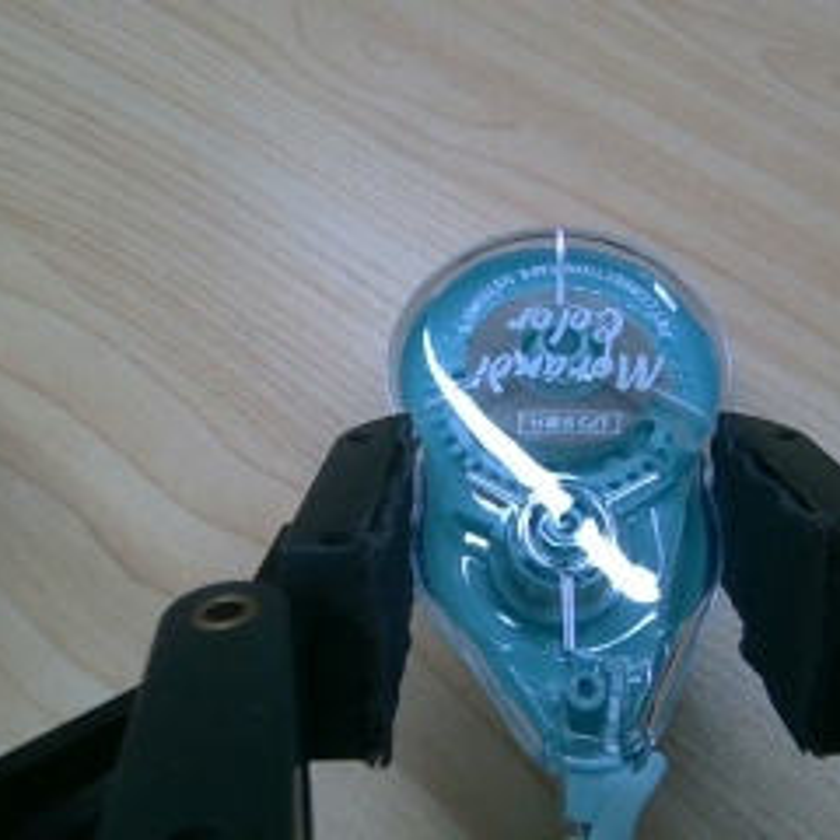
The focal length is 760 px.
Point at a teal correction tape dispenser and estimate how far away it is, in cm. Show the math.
Position in the image: (558, 376)
Opposite edges: (421, 535), (715, 535)
Apparent span = 715 - 421 = 294 px
Actual span ≈ 3.7 cm
Depth = focal length × actual span / apparent span = 760 × 3.7 / 294 = 9.6 cm
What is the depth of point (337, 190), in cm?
17.0
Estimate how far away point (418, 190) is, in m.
0.169
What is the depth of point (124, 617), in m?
0.127
